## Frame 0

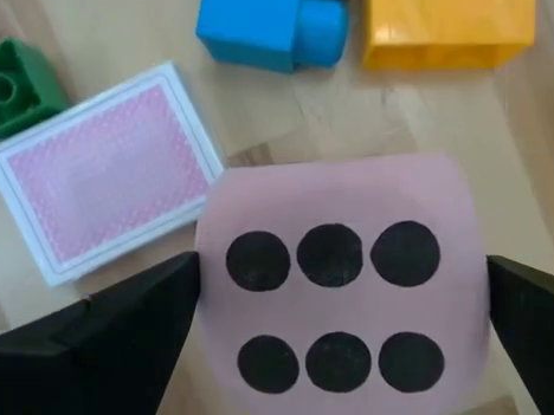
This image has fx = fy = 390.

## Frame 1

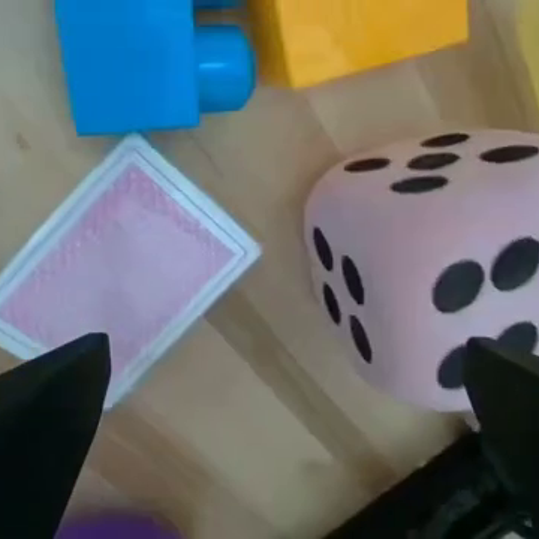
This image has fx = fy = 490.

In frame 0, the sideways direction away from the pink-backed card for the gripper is right.
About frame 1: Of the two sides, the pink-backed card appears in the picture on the left.
